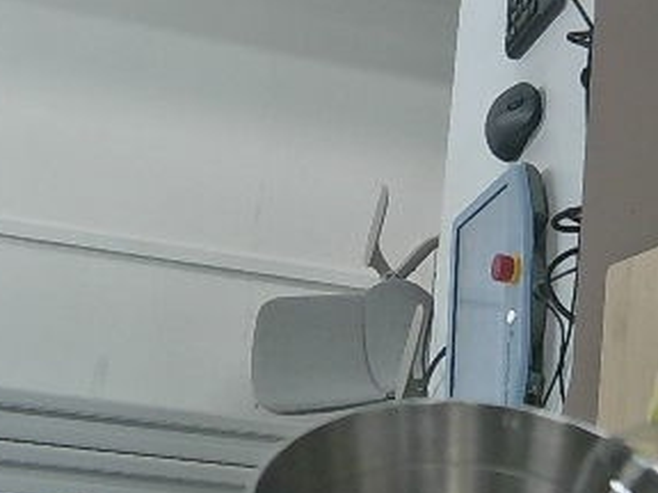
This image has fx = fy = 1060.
### What's the straight distance from the spot at pixel (357, 17) over to the spot at pixel (113, 158)? I need it in m. Leave out the unit.
0.75

### What's the depth of the spot at pixel (113, 158) in this frame? I need it in m. Leave out the unit.
2.64

### camera to the spot at pixel (327, 252) distance pls
I need it in m. Leave out the unit.
2.71

### How far is the spot at pixel (142, 147) to the spot at pixel (113, 288)? I need it in m. Leave out the unit.
0.36

### Looking at this photo, what's the depth of the spot at pixel (215, 300)? I need it in m. Leave out the unit.
2.62

### Tell me how far into the scene the spot at pixel (357, 17) sits, measured from the camera. I need it in m. Leave out the unit.
2.84

### what depth is the spot at pixel (65, 156) at
I need it in m. Leave out the unit.
2.62

### Determine the distance from the spot at pixel (65, 156) to the spot at pixel (327, 252). I need it in m. Leave out the unit.
0.68

